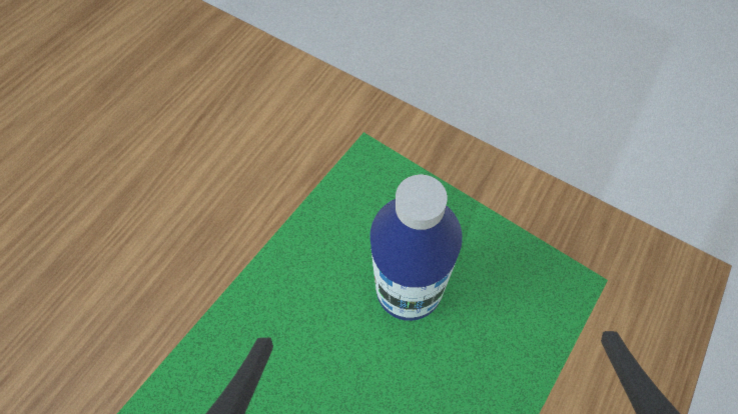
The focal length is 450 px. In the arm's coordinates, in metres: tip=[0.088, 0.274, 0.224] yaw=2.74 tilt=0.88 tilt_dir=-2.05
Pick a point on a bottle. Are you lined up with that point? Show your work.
Bottle: pixel (415, 248)
Going straight down, the gripper lands at: (406, 393)
Gap right in the picture ≈ 0.000 m
Gap up in the picture ≈ 0.078 m
Picture right, in the arm's axes = (cos(yaw), sin(yaw)) = (cos(2.74), sin(2.74)) = (-0.920, 0.391)
Picture up, in the arm's axes = (-sin(yaw), cos(yaw)) = (-0.391, -0.920)
Move = gap right · picture right + gap up · picture up = 0.000 · (-0.920, 0.391) + 0.078 · (-0.391, -0.920) = (-0.030, -0.072) m
New position = tip + move = (0.088, 0.274) + (-0.030, -0.072) = (0.058, 0.202) m
Length of the move = √((-0.030)² + (-0.072)²) = 0.078 m
Lined up (within 0.02 m)? 0.078 ≥ 0.02, so no
